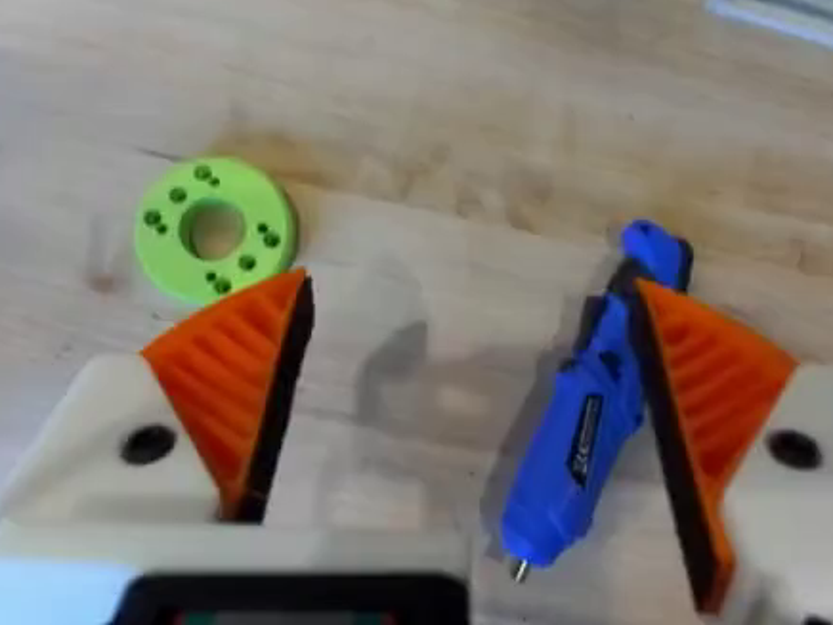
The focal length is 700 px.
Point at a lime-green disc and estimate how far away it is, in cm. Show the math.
Position in the image: (213, 186)
Edge pixels: (138, 257), (283, 195)
Apparent size = sqrt((283 - 138)**2 + (257 - 195)**2) = 158 px
Real size ~ 9.0 cm
Distance = focal length * real size / apparent size = 700 * 9.0 / 158 = 39.9 cm
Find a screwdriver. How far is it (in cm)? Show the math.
Position in the image: (595, 411)
Edge pixels: (530, 568), (666, 231)
Apparent size = sqrt((666 - 530)**2 + (568 - 231)**2) = 363 px
Real size ~ 20.0 cm
Distance = focal length * real size / apparent size = 700 * 20.0 / 363 = 38.6 cm
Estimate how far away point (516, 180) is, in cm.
44.5
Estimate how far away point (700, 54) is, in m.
0.471
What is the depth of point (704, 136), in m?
0.460
